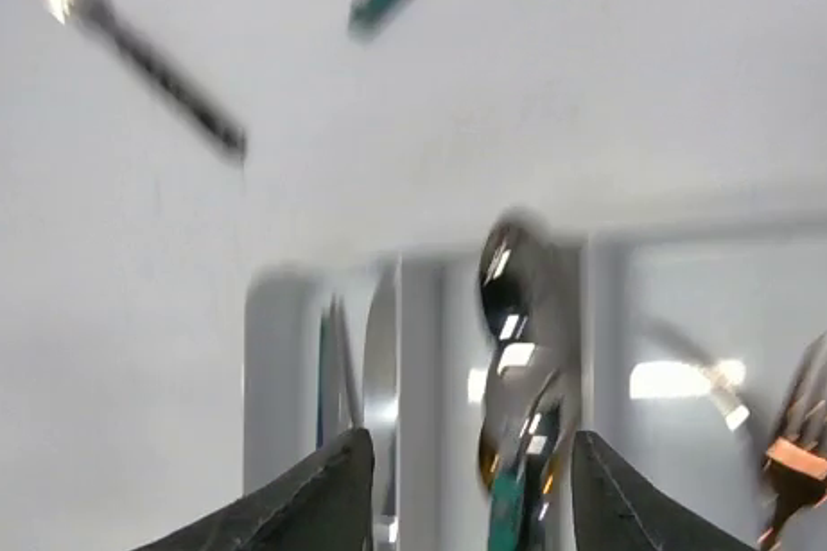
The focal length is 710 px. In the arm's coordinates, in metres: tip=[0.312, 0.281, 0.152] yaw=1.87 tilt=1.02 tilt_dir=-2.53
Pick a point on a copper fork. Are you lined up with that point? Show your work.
Copper fork: at (800, 435)
Spot straight below the gripper: (639, 435)
Offset right in the image: about 0.058 m
Offset up in the image: about 0.001 m
Image right, in the arm's axes = (cos(yaw), sin(yaw)) = (cos(1.87), sin(1.87)) = (-0.295, 0.956)
Image up, in the arm's axes = (-sin(yaw), cos(yaw)) = (-0.956, -0.295)
Move = offset right * image right + offset up * image up = 0.058 * (-0.295, 0.956) + 0.001 * (-0.956, -0.295) = (-0.018, 0.055) m
New position = tip + move = (0.312, 0.281) + (-0.018, 0.055) = (0.294, 0.336) m
Distance to move = sqrt((-0.018)^2 + 0.055^2) = 0.058 m
Lined up (within 0.02 m)? 0.058 >= 0.02, so no
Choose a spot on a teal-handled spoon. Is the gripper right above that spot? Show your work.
Teal-handled spoon: at (508, 535)
Spot straight below the gripper: (639, 435)
Offset right in the image: about -0.044 m
Offset up in the image: about -0.038 m
Image right, in the arm's axes = (cos(yaw), sin(yaw)) = (cos(1.87), sin(1.87)) = (-0.295, 0.956)
Image up, in the arm's axes = (-sin(yaw), cos(yaw)) = (-0.956, -0.295)
Move = offset right * image right + offset up * image up = -0.044 * (-0.295, 0.956) + (-0.038) * (-0.956, -0.295) = (0.049, -0.031) m
New position = tip + move = (0.312, 0.281) + (0.049, -0.031) = (0.361, 0.250) m
Distance to move = sqrt(0.049^2 + (-0.031)^2) = 0.058 m
Lined up (within 0.02 m)? 0.058 >= 0.02, so no
